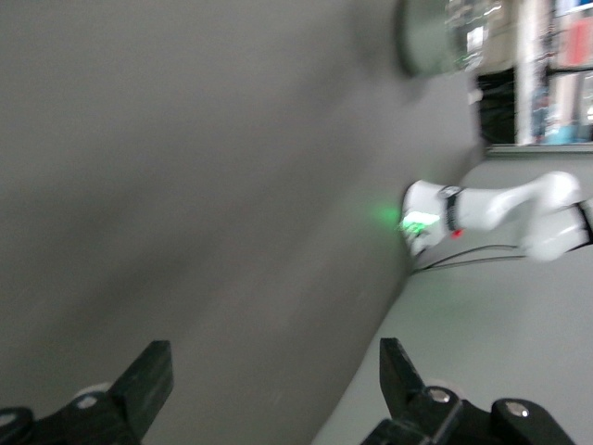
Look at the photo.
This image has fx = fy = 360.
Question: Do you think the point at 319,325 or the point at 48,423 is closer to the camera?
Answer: Of the point at 48,423 and the point at 319,325, the one nearer the lens is the point at 48,423.

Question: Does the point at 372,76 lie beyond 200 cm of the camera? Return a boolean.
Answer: false

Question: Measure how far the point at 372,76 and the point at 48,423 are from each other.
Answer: The 3D distance between the point at 372,76 and the point at 48,423 comes to 87.7 cm.

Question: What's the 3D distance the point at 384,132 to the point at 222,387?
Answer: Straight-line distance, the point at 384,132 to the point at 222,387: 68.8 cm.

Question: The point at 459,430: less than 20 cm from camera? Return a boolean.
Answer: true

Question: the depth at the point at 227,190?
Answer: The image puts the point at 227,190 at a depth of 55.5 cm.

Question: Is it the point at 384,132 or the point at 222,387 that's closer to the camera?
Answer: Of the point at 384,132 and the point at 222,387, the camera is closer to the point at 222,387.

